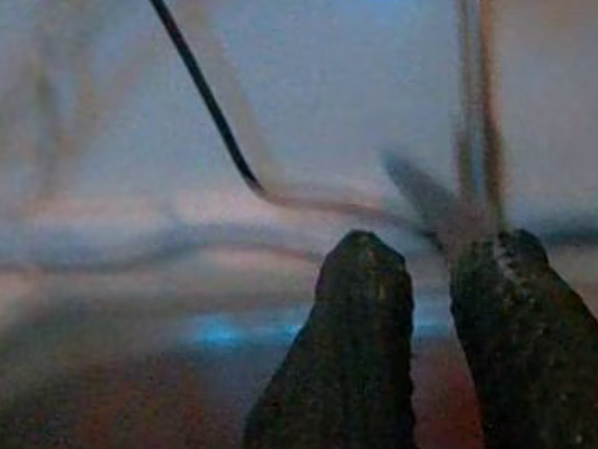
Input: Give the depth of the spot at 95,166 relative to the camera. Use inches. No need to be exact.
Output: About 18 in
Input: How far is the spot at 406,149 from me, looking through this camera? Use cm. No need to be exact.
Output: About 41 cm
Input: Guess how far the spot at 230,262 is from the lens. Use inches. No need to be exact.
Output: About 17 in
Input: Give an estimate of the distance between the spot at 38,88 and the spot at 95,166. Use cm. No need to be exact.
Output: About 6 cm
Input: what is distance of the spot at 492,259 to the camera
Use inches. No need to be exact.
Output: About 3 in
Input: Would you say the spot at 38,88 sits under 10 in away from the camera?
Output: No
